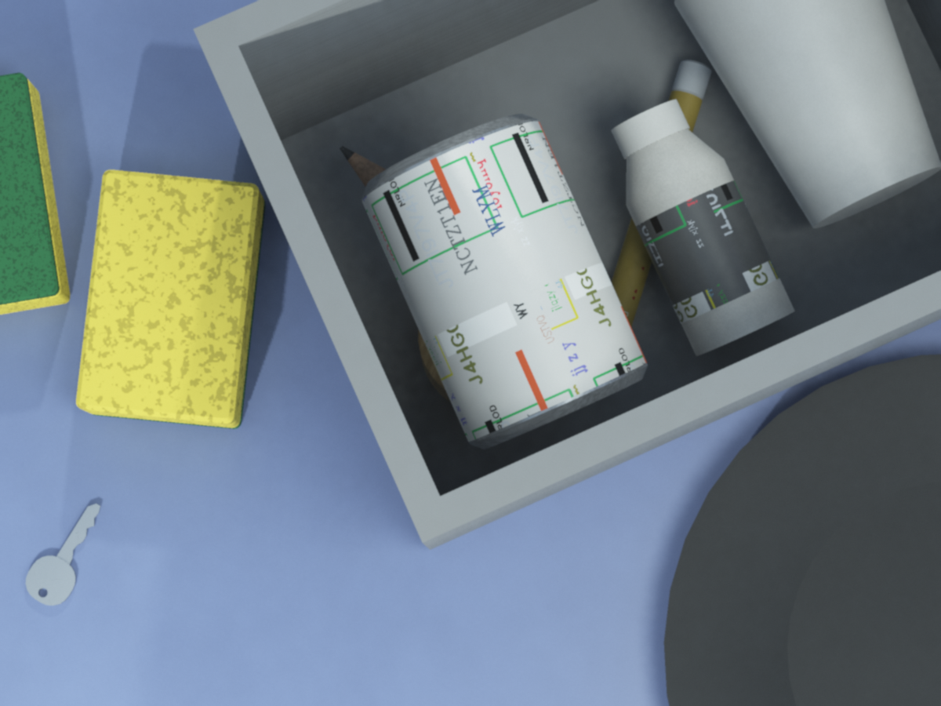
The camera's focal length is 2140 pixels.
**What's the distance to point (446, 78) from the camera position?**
93.3 cm

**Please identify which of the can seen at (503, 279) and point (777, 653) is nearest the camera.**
The can seen at (503, 279)

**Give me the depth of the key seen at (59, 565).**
91.0 cm

